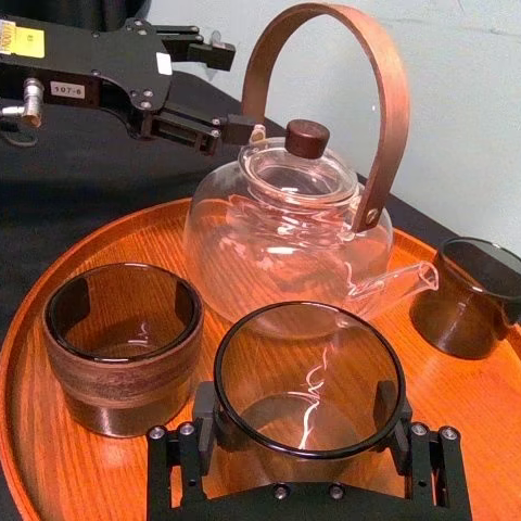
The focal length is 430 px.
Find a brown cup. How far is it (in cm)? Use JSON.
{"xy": [124, 322], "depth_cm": 23.9}
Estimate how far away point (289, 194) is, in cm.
24.6
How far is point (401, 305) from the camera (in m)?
0.329
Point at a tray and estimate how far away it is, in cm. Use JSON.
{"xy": [66, 472], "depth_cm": 18.9}
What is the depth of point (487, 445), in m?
0.241
